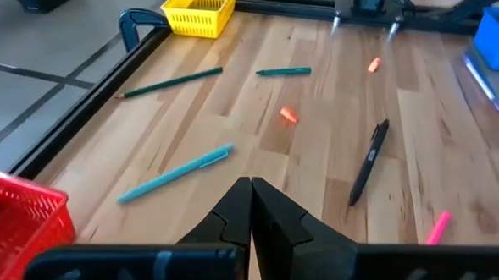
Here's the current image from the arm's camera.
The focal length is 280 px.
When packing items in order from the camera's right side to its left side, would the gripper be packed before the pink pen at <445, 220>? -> No.
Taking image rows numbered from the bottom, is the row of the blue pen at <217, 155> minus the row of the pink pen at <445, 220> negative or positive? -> Positive.
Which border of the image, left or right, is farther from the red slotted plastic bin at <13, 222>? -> Right.
